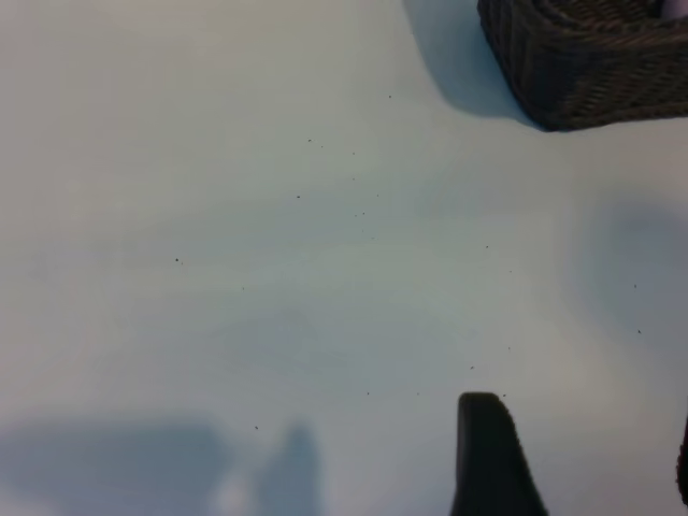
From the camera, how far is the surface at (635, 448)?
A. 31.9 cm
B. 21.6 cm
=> A
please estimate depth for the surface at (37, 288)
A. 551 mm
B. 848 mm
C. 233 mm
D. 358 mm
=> D
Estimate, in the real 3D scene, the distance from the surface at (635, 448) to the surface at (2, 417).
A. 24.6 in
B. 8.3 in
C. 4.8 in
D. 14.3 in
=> D
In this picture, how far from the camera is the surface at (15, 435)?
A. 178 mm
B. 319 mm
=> B
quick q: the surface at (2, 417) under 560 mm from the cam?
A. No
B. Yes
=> B
